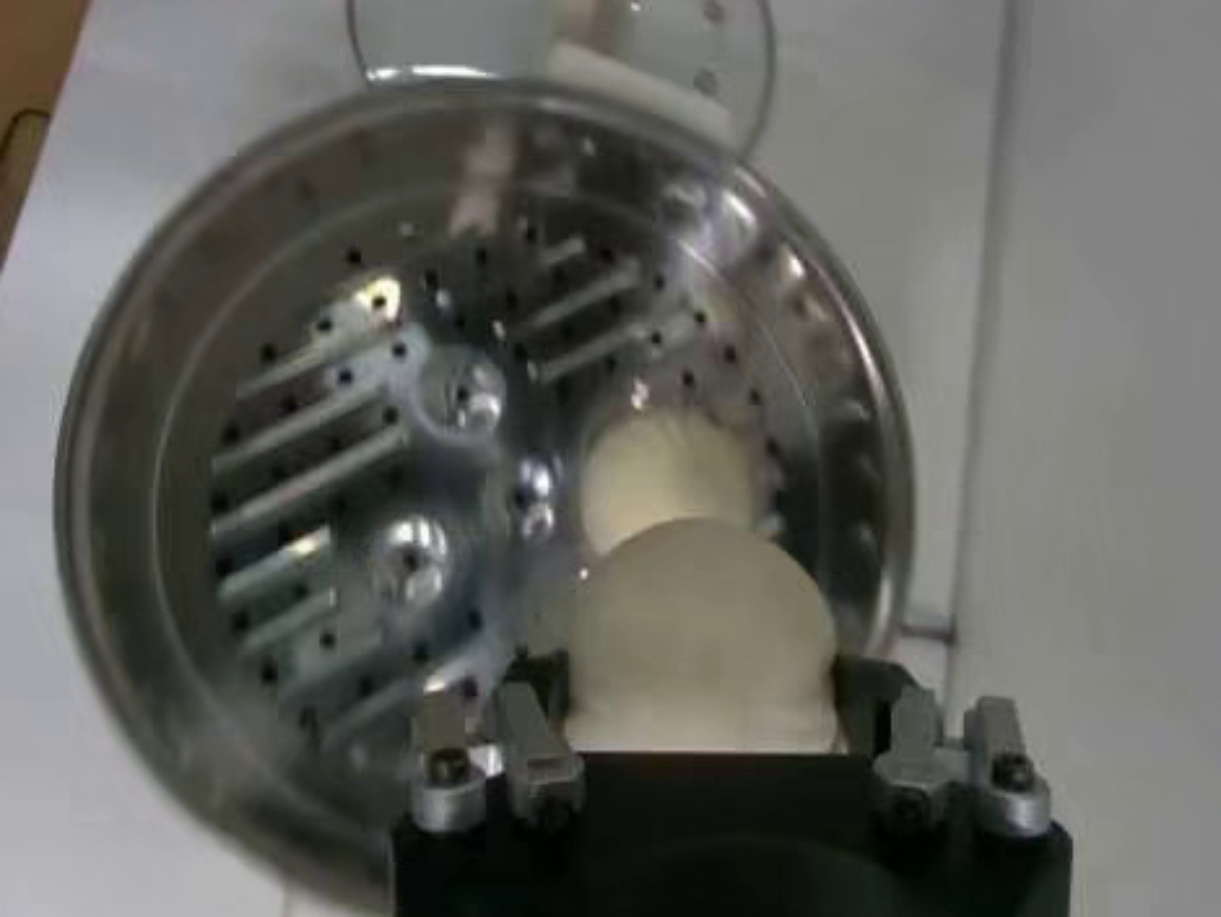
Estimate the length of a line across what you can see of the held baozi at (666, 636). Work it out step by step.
Physical span ≈ 7.1 cm
Opposite edges: (570, 636), (832, 636)
Span in the image = 832 - 570 = 262 px
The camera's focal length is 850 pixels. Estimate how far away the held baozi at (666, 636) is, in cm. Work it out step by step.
Depth = focal length · physical span / span in the image = 850 · 7.1 / 262 = 23.0 cm
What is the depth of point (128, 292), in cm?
27.5
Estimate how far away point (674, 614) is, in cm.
22.6
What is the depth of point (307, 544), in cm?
34.4
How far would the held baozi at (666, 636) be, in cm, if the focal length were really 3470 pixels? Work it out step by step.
Depth = focal length · physical span / span in the image = 3470 · 7.1 / 262 = 94.0 cm
